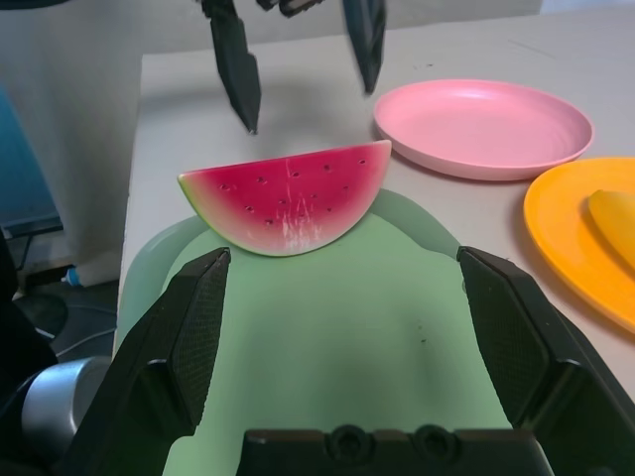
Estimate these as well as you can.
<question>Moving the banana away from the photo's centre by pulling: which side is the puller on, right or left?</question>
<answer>Right</answer>
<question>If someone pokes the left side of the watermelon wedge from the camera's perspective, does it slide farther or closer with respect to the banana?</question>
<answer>Closer</answer>
